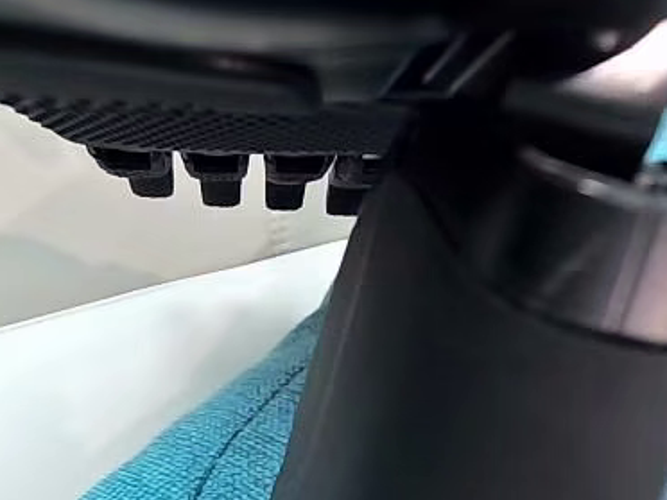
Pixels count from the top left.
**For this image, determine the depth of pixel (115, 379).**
210 millimetres

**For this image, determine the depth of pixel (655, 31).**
53 millimetres

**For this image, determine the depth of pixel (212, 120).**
68 millimetres

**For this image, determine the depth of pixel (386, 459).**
55 millimetres

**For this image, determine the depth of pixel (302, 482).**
68 millimetres

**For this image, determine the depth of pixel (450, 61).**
54 millimetres

